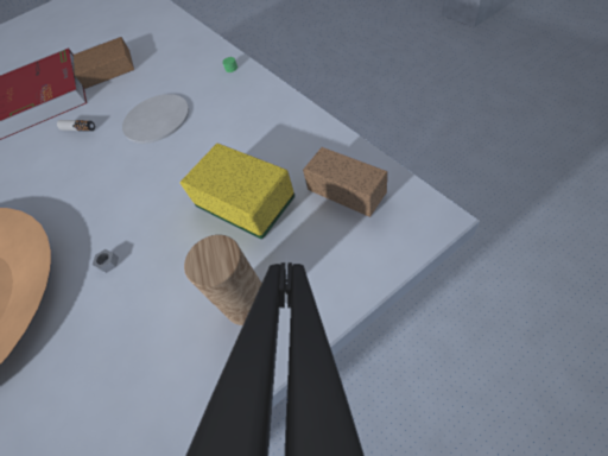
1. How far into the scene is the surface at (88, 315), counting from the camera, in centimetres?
about 34 centimetres
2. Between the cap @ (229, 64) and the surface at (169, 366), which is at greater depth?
the cap @ (229, 64)
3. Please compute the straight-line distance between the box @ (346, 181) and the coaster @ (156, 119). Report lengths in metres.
about 0.29 metres
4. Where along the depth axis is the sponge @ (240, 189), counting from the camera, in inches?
about 13 inches
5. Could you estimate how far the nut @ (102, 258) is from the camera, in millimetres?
about 363 millimetres
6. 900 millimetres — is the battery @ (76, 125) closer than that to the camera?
yes
